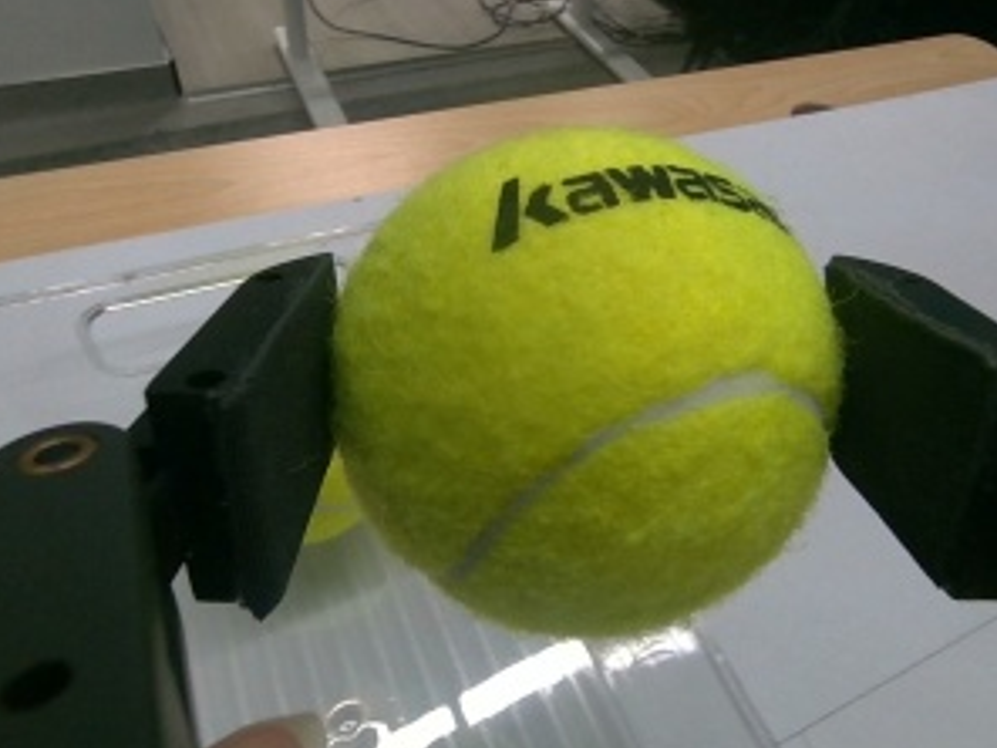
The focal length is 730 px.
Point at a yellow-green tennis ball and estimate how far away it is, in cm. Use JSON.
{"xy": [584, 379], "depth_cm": 6.6}
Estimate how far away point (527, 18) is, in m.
2.07
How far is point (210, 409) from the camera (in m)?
0.07
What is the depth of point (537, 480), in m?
0.07
